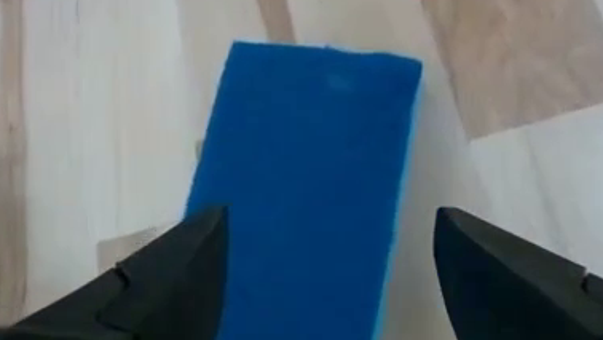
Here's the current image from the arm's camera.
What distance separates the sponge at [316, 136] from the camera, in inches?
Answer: About 6.1in.
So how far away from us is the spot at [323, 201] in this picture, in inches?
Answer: About 5.9in.
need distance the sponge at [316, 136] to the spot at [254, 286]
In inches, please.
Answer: About 1.9in.
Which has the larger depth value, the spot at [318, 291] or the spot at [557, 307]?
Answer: The spot at [318, 291].
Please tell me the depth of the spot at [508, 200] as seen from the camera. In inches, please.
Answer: About 5.7in.
